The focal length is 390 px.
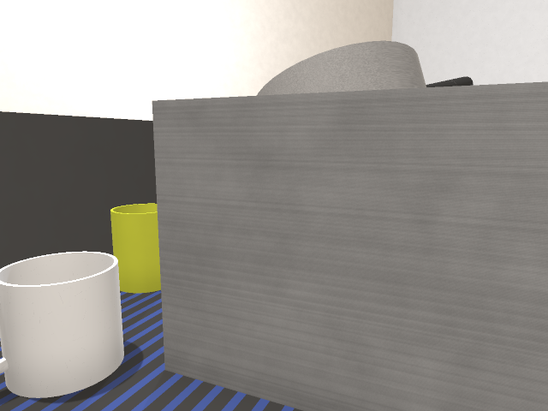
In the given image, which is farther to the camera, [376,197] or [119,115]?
[119,115]

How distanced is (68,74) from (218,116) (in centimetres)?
250.3

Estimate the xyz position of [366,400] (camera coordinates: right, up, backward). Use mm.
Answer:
(61, -129, -261)

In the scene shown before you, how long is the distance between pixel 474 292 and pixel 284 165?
136mm

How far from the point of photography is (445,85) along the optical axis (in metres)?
0.501

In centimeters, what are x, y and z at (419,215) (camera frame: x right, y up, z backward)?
(8.5, -0.6, -23.0)

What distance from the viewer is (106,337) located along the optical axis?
319 millimetres

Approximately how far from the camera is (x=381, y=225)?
0.240m

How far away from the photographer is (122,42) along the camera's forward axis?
8.258 feet

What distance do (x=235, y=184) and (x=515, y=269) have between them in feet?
0.583

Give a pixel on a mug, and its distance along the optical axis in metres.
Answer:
[136, 247], 0.488 metres

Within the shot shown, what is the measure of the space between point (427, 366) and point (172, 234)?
7.87 inches

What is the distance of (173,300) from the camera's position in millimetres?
317

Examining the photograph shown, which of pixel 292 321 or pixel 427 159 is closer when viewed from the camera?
pixel 427 159

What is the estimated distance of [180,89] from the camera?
9.168ft

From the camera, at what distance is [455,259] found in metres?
0.226

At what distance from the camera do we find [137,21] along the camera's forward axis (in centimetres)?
255.8
